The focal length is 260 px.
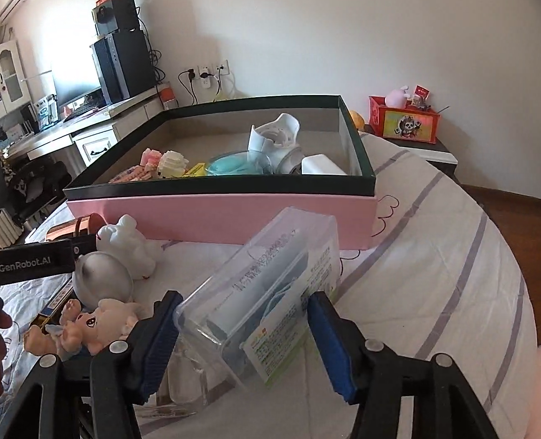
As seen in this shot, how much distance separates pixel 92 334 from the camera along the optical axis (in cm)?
10.2

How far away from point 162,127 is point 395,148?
0.34 m

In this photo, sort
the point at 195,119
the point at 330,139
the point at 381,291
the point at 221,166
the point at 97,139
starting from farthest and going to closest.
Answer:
1. the point at 97,139
2. the point at 195,119
3. the point at 330,139
4. the point at 221,166
5. the point at 381,291

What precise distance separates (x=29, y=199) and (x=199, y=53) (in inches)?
54.53

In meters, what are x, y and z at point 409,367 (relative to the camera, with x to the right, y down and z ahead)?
(0.047, 0.047, 0.064)

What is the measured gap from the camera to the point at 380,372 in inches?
2.37

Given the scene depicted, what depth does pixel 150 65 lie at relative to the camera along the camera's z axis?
110.8 cm

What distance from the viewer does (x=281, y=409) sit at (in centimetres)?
9.9

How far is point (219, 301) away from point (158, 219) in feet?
0.43

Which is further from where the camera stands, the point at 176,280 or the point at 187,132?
the point at 187,132

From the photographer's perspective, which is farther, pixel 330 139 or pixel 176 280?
pixel 330 139

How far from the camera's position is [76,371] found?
0.172 ft

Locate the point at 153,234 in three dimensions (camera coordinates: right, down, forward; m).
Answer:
(-0.100, 0.013, 0.204)

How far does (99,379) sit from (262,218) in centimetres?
13.9

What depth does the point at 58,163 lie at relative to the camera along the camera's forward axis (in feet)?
4.45

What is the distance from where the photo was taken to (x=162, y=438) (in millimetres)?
84

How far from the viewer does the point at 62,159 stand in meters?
1.63

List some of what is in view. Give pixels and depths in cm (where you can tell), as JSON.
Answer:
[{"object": "clear glass block", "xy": [182, 380]}, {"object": "clear plastic container", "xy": [270, 280]}, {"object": "white figurine", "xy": [128, 245], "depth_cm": 15.4}, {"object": "small doll", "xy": [94, 322], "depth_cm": 11.1}]
